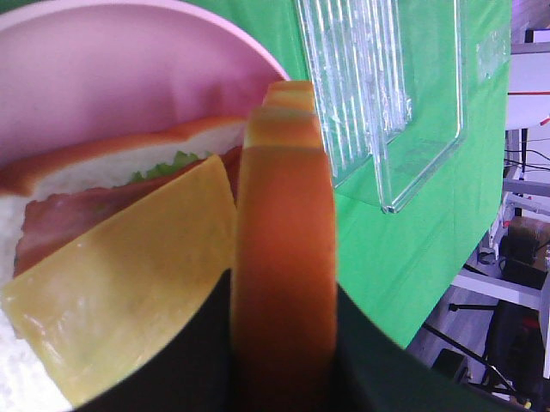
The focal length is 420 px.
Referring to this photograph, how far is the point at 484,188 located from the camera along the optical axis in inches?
22.99

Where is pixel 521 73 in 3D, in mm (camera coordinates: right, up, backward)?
(848, 391, -1466)

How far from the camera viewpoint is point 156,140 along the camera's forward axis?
165mm

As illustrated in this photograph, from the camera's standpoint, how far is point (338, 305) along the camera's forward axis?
0.09 metres

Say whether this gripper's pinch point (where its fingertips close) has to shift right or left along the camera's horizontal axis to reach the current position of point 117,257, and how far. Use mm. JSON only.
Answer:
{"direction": "left", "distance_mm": 54}

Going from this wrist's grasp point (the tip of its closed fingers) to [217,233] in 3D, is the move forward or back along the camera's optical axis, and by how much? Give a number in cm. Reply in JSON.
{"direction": "forward", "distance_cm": 5.6}

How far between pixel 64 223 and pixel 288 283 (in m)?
0.09

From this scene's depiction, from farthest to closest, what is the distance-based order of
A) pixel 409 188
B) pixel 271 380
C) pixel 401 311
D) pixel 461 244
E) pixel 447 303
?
pixel 447 303 > pixel 461 244 > pixel 401 311 > pixel 409 188 > pixel 271 380

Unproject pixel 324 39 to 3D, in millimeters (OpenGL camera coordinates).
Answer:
(32, 93, -268)

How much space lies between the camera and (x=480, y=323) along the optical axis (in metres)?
3.44

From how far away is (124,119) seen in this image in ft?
0.55

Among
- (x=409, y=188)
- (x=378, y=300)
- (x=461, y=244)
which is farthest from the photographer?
(x=461, y=244)

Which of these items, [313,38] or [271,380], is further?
[313,38]

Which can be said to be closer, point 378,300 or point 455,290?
point 378,300

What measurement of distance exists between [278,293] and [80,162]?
98 mm

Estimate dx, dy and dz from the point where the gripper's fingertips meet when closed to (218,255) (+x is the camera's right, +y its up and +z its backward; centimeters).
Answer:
(-2.3, 0.3, -5.8)

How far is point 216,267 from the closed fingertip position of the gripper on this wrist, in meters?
0.06

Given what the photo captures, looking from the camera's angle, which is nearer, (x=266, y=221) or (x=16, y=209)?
(x=266, y=221)

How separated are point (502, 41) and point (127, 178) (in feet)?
1.82

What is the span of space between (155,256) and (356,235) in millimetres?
212

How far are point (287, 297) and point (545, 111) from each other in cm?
170.0

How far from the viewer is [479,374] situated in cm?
289.1

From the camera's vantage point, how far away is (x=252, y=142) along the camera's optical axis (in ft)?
0.29

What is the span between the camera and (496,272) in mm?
3007

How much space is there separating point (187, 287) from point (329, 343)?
0.347ft

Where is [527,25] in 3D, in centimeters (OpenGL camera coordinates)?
(159.9, 102.3, -269.6)

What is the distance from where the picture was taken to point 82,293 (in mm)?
143
